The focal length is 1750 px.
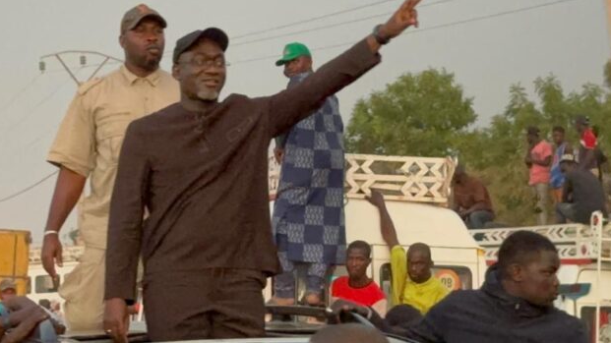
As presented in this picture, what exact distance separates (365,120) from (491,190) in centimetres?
1418

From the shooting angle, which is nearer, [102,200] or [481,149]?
[102,200]

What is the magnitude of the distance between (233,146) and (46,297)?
21403 millimetres

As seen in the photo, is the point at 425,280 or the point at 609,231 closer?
the point at 425,280

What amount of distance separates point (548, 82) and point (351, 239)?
54.4 metres

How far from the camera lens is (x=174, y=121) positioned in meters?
6.35

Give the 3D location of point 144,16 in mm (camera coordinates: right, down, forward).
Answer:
(-638, -615, 6923)

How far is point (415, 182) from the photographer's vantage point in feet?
52.8

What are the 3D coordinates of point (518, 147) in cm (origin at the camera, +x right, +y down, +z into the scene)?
(792, -88, 6537)

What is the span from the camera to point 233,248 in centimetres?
623

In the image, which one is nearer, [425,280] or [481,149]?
[425,280]

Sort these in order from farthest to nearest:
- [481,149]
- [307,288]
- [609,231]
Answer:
[481,149] > [609,231] > [307,288]

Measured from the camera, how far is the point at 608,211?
67.5ft

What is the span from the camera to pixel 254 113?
6389 millimetres

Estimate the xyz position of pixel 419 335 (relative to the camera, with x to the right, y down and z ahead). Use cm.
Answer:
(43, 62, 657)

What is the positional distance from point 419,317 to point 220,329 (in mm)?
1016

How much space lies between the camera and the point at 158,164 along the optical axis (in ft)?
20.7

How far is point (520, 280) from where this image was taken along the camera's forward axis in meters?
6.42

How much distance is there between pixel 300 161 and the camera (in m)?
10.5

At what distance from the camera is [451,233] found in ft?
50.5

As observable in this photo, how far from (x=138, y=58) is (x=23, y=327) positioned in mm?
1540

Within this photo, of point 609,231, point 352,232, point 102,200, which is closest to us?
point 102,200

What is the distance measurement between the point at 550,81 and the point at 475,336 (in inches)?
2435
